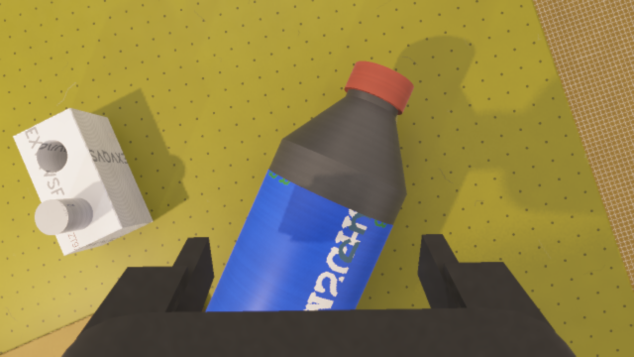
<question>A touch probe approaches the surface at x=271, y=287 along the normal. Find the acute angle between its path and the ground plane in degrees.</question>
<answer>81 deg.</answer>
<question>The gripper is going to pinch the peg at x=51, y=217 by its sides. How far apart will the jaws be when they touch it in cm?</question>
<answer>1.7 cm.</answer>
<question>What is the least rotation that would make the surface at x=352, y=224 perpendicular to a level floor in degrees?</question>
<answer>66 deg.</answer>
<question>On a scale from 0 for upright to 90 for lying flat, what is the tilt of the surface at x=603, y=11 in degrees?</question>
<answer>90 deg.</answer>
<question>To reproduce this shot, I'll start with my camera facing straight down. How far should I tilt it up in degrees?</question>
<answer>5 deg.</answer>
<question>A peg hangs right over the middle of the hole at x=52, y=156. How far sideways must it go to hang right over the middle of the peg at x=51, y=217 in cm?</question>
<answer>3.3 cm.</answer>
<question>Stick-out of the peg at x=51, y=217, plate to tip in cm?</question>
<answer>1.8 cm.</answer>
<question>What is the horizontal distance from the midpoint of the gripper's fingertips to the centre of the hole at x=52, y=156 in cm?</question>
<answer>14.5 cm.</answer>
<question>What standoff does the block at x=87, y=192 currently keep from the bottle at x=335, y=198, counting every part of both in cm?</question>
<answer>5.7 cm.</answer>
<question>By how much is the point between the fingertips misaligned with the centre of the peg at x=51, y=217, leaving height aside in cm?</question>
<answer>12.6 cm.</answer>
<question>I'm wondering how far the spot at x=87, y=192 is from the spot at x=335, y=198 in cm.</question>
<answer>13.1 cm.</answer>
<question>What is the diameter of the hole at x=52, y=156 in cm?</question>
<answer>1.7 cm.</answer>
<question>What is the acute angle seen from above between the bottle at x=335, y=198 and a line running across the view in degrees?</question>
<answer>66 deg.</answer>
